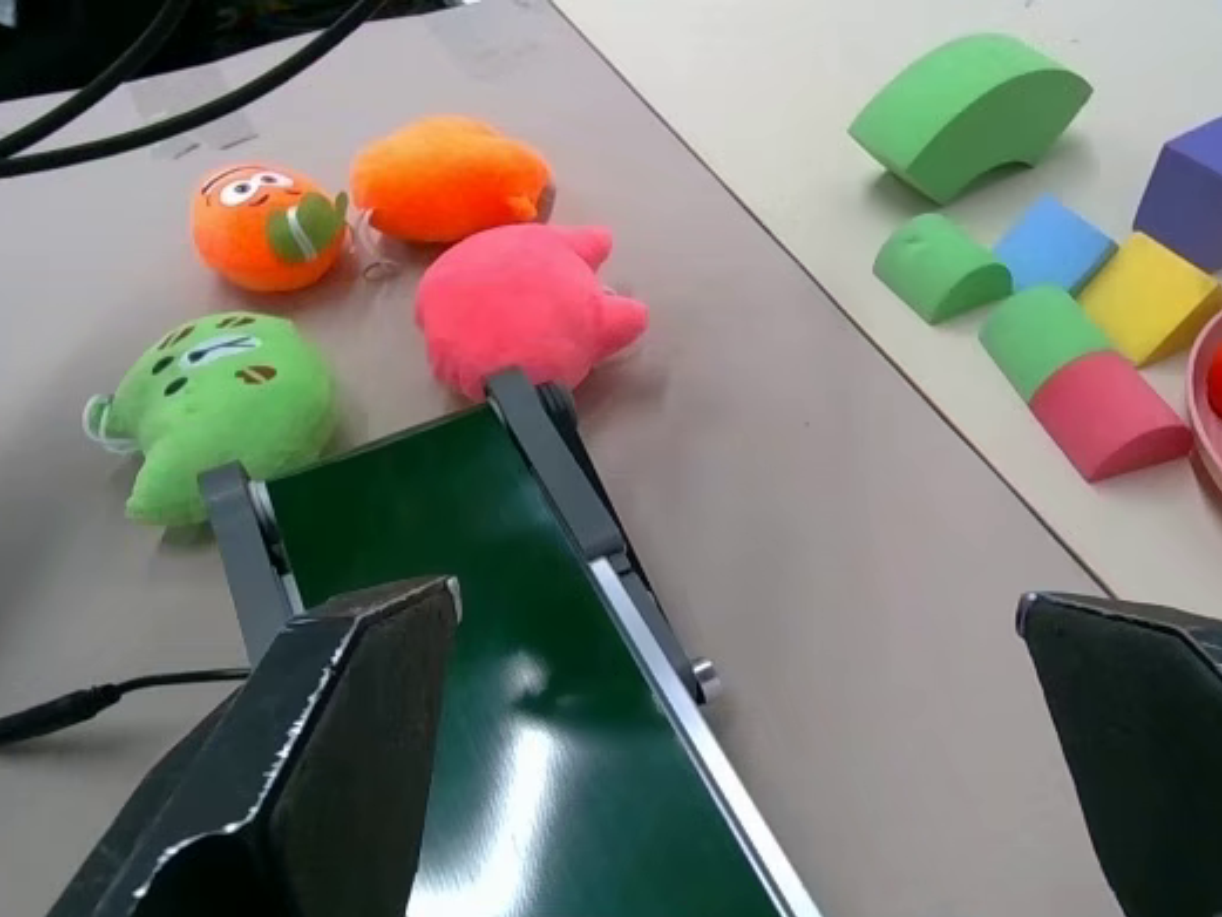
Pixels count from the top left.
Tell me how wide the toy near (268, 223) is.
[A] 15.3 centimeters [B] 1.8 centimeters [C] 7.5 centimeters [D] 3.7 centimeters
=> [C] 7.5 centimeters
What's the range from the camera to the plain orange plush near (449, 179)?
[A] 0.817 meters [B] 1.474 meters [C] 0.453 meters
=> [C] 0.453 meters
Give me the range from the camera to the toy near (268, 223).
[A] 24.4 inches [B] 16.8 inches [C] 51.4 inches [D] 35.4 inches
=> [B] 16.8 inches
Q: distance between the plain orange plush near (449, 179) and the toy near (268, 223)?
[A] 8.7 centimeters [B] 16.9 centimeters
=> [A] 8.7 centimeters
